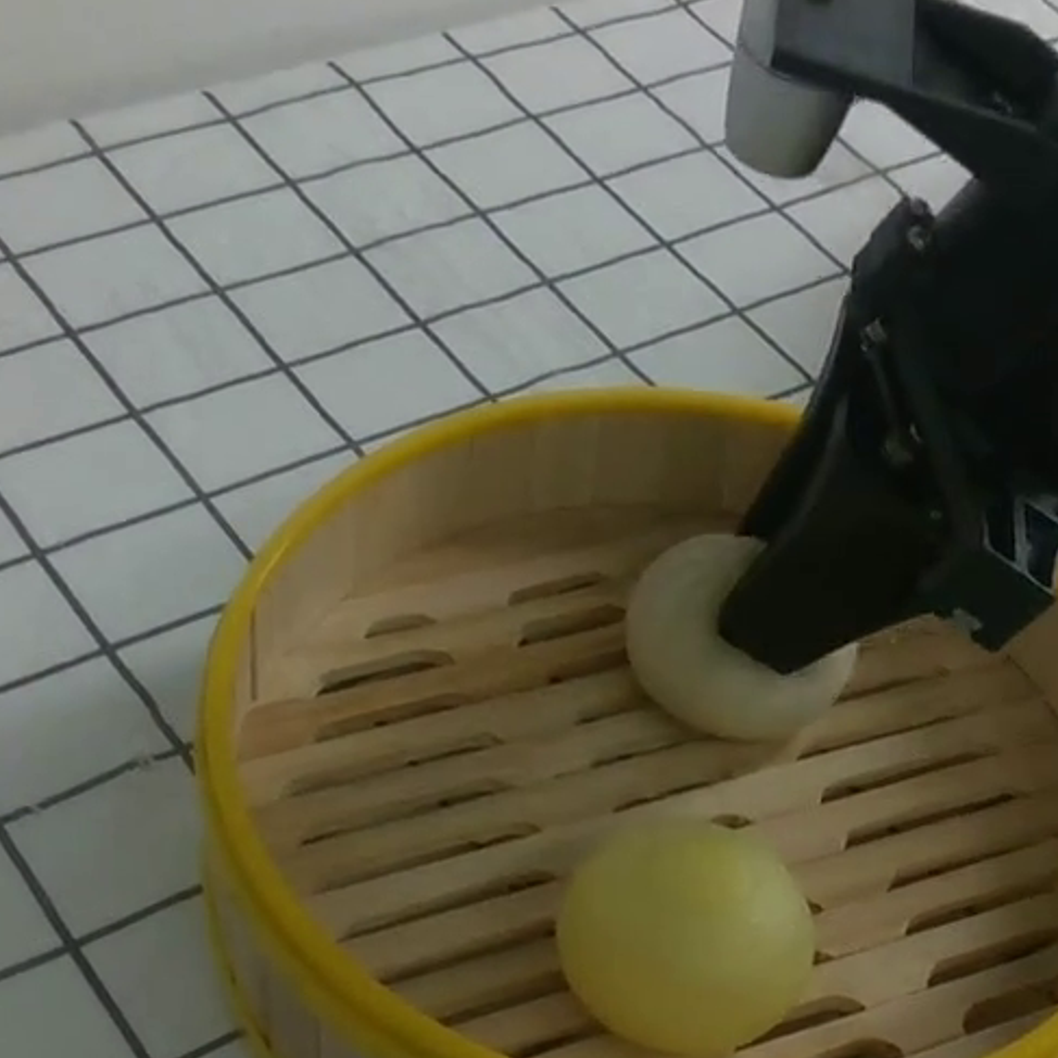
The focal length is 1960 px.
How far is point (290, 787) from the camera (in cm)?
46.7
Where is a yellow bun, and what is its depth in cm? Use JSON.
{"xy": [681, 907], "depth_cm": 41.5}
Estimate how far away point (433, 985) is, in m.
0.436
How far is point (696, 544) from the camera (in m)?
0.496
